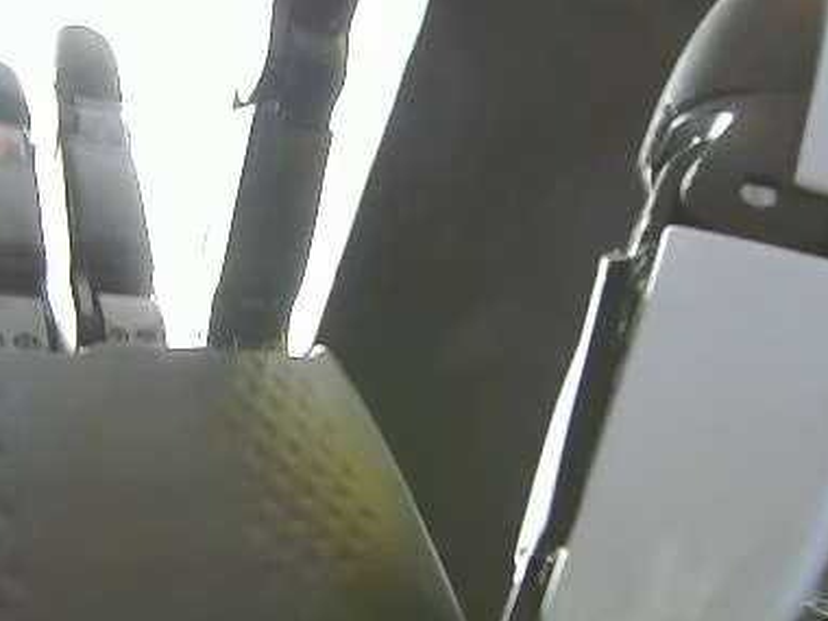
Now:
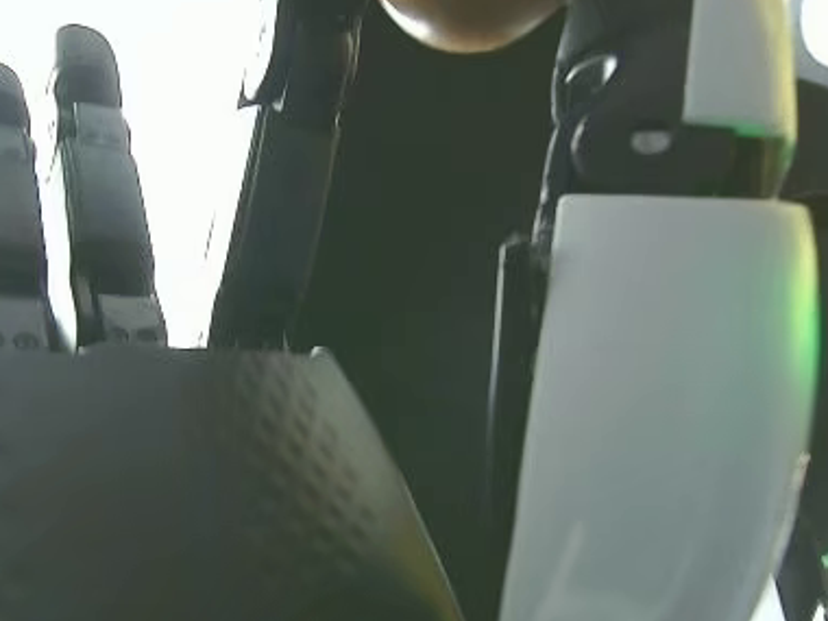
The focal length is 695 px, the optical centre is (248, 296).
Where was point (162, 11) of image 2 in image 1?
out of view
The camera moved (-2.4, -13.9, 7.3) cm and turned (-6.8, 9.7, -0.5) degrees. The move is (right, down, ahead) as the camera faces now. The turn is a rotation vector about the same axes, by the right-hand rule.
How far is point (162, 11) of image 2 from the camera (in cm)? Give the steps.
Match in image 1: out of view, so can't triangulate
Depth: about 35.8 cm
